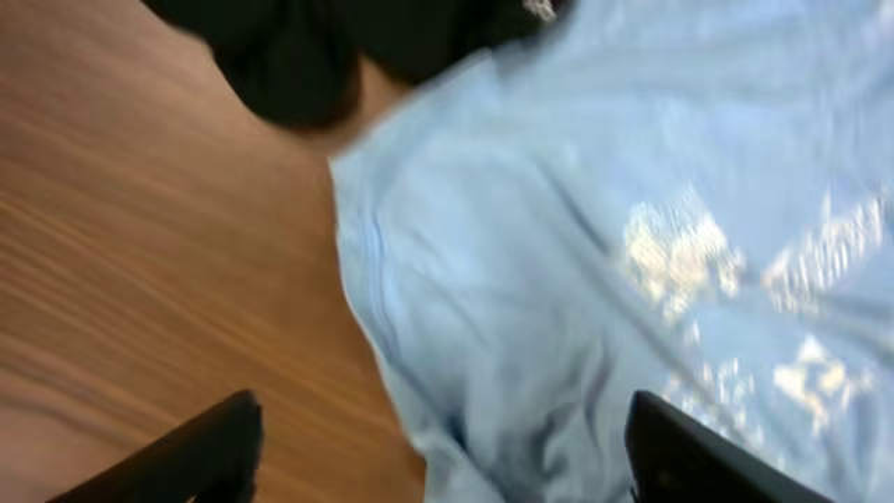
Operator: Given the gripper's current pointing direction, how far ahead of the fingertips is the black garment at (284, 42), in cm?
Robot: 13.6
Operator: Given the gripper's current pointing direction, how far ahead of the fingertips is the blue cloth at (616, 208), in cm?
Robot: 17.5
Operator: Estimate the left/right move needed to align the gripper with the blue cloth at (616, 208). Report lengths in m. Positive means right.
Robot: 0.097
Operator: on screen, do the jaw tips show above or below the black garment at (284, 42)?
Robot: below
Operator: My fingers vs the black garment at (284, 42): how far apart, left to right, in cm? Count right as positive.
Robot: -6.8
